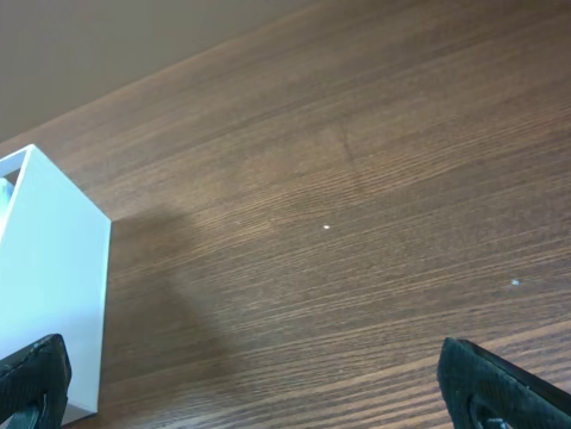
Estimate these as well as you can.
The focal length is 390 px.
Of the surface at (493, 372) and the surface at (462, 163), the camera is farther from the surface at (462, 163).
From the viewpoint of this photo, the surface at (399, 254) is 0.255 m away.
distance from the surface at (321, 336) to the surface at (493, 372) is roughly 0.161 m
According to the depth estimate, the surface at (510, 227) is 0.243 m from the camera.
